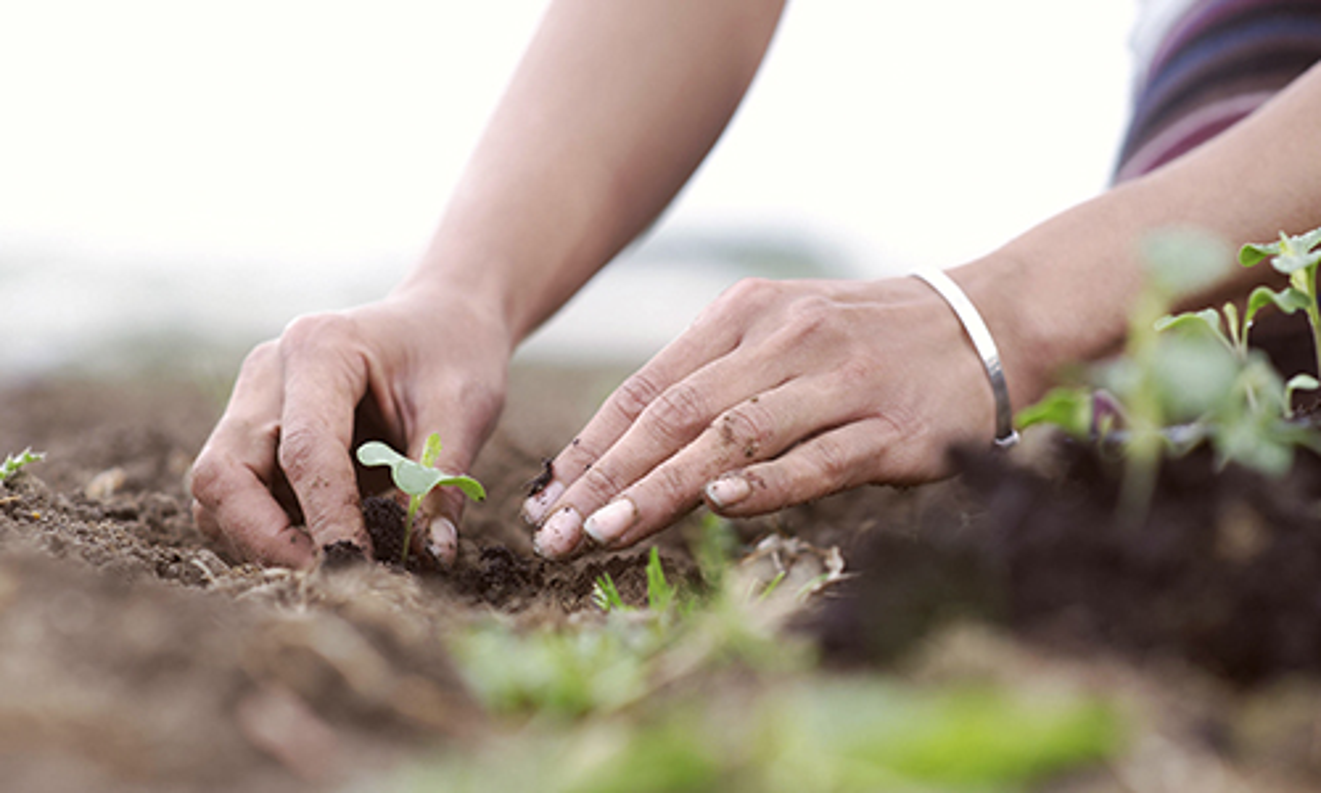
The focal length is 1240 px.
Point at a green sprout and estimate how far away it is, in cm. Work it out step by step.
Pixel: (418, 477)
Opposite edges: (357, 448), (479, 500)
Span in pixels = √((479 - 357)² + (500 - 448)²) = 133 px
Real span ≈ 4.0 cm
Distance from the camera = focal length · real span / span in pixels = 1240 · 4.0 / 133 = 37.3 cm
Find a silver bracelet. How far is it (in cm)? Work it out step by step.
Pixel: (981, 347)
Opposite edges: (941, 270), (1015, 442)
Span in pixels = √((1015 - 941)² + (442 - 270)²) = 187 px
Real span ≈ 6.4 cm
Distance from the camera = focal length · real span / span in pixels = 1240 · 6.4 / 187 = 42.4 cm
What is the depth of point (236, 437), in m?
0.432
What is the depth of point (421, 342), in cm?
46.7
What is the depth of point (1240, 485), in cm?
27.7
